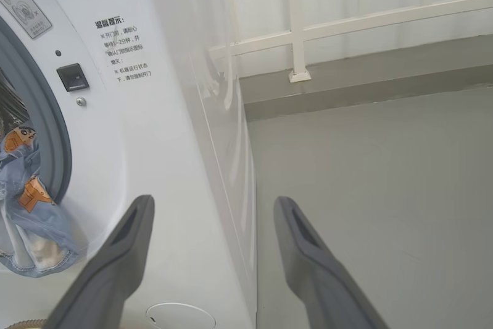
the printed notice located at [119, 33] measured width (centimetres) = 3.2
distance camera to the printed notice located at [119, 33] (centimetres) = 21.9
